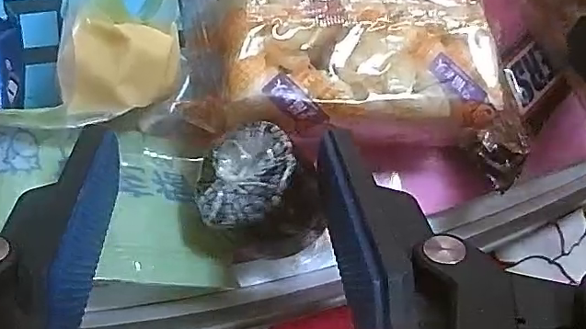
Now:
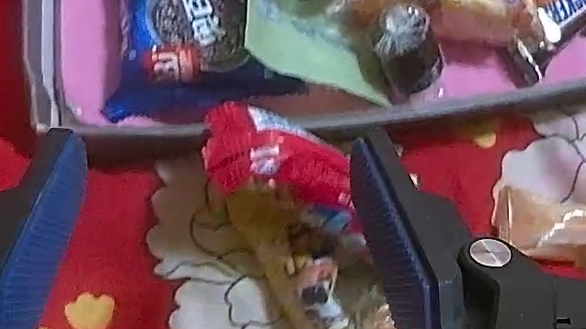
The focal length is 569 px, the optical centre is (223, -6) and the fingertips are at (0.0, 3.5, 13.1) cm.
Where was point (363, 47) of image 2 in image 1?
[189, 193]
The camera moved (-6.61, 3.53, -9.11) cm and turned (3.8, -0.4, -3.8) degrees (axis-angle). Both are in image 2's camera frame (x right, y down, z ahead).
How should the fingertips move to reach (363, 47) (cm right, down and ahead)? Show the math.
Match in image 1: (189, 193)
Lens distortion: small
Without the rotation = (189, 193) rotated by (-3.8, 0.4, 3.8) degrees = (177, 234)
Disparity in y = 234 - 47 = 187 px
Pixels from centre = 234 - (-6) = 240 px
Depth = (focal length * move down - pixels from centre * move ahead) / disparity = (569 * 3.53 - 240 * (-9.11)) / 187 = (2008.57 - (-2186.4)) / 187 = 4194.97 / 187 = 22.4 cm
Right of the camera: about 5.7 cm
Down from the camera: about 2.1 cm
From the fingertips = (right, down, depth) - fingertips = (5.7, 2.1, 22.4) - (0.0, 3.5, 13.1) = (5.7, -1.4, 9.3) cm
Would closing now pinch that exact spot? no
